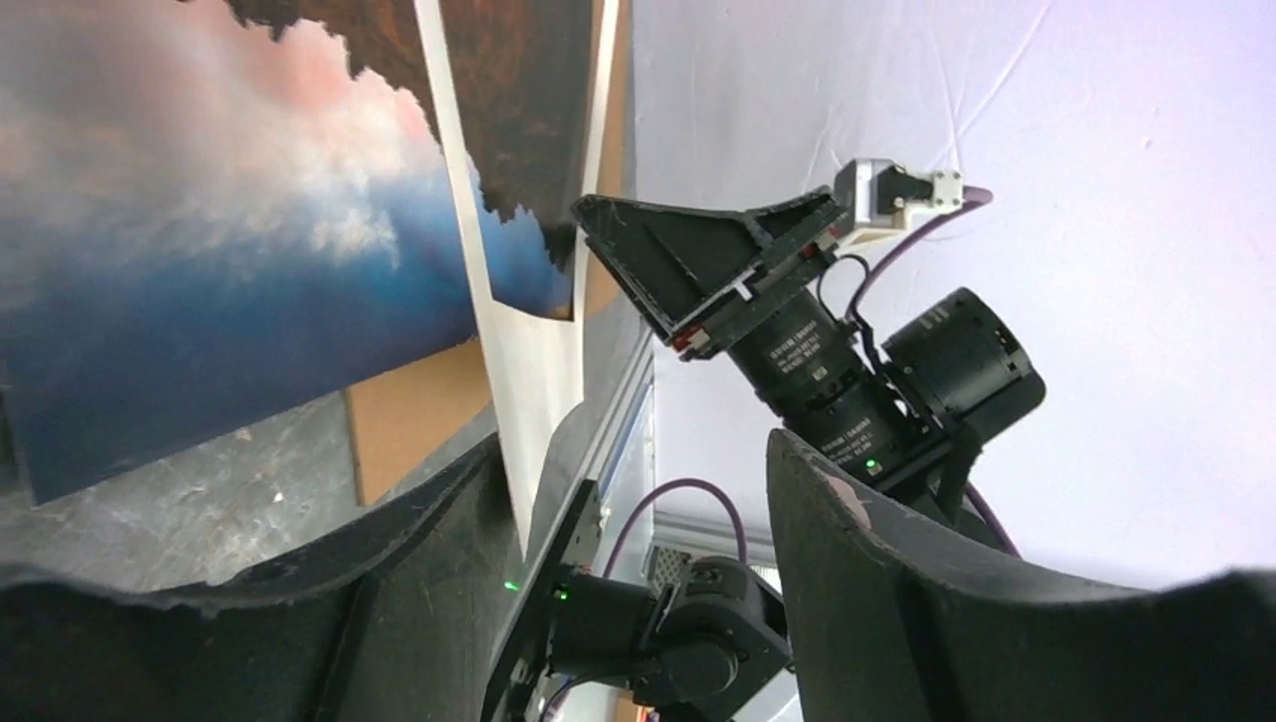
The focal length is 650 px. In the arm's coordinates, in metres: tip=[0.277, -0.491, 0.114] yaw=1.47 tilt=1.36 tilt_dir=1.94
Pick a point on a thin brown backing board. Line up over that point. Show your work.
Thin brown backing board: pixel (410, 406)
Going straight down, the gripper lands at: (267, 399)
Error right in the picture ≈ 0.062 m
Error up in the picture ≈ -0.034 m
Picture right, in the arm's axes = (cos(yaw), sin(yaw)) = (cos(1.47), sin(1.47)) = (0.101, 0.995)
Picture up, in the arm's axes = (-sin(yaw), cos(yaw)) = (-0.995, 0.101)
Move = error right × picture right + error up × picture up = 0.062 × (0.101, 0.995) + (-0.034) × (-0.995, 0.101) = (0.040, 0.058) m
Target = tip + move = (0.277, -0.491) + (0.040, 0.058) = (0.317, -0.433) m
Distance to move = √(0.040² + 0.058²) = 0.070 m
Already lined up (within 0.02 m)? 0.070 ≥ 0.02, so no
